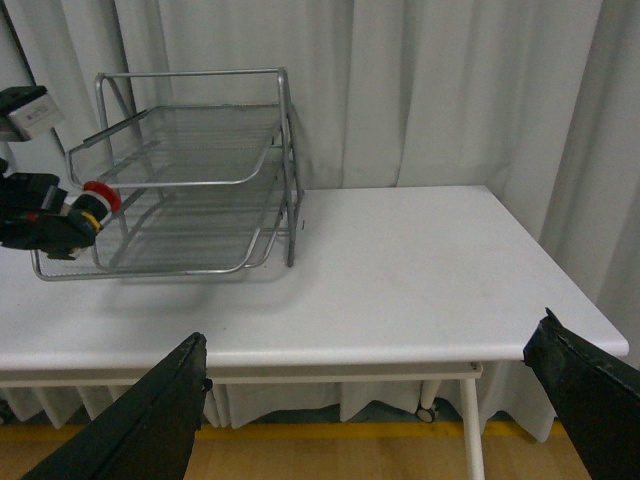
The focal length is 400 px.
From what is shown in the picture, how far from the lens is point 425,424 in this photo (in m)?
1.08

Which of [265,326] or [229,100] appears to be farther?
[229,100]

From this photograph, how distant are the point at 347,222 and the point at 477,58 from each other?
351 mm

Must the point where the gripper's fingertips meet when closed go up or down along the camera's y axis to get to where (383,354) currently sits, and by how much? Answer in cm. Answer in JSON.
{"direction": "down", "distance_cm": 9.8}

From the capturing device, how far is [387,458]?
100.8 centimetres

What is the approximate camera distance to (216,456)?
103.1 cm

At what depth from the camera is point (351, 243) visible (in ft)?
2.07

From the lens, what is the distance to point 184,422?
0.09 m

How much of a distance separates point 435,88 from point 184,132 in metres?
0.43

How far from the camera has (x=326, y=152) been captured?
30.00 inches

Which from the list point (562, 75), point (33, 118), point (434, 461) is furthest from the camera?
point (434, 461)

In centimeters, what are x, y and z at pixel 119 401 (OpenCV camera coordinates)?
(-3.8, 3.0, 7.5)

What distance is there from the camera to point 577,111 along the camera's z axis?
67.0 centimetres

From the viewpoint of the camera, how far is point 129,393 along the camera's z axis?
77 millimetres

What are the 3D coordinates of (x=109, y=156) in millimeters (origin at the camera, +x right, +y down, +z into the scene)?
(-313, -131, 587)

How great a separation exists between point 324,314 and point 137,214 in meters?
0.39

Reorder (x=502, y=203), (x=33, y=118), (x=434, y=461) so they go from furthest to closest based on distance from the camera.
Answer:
1. (x=434, y=461)
2. (x=502, y=203)
3. (x=33, y=118)

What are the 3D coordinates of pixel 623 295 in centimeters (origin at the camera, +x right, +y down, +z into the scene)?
(61.5, 10.3, 80.0)

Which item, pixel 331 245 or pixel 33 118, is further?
pixel 331 245

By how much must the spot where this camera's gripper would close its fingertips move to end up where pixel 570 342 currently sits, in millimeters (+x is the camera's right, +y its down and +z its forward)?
(47, -1, -14)

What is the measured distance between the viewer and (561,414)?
8.9 centimetres

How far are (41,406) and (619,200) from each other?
1.50 meters

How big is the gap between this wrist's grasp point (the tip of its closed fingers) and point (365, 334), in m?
0.37

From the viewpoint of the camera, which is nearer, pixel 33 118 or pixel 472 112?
pixel 33 118

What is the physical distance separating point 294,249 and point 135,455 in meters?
0.52

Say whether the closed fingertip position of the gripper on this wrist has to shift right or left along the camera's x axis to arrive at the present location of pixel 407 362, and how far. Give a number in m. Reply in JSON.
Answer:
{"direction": "right", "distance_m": 0.089}

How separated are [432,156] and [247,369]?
524 millimetres
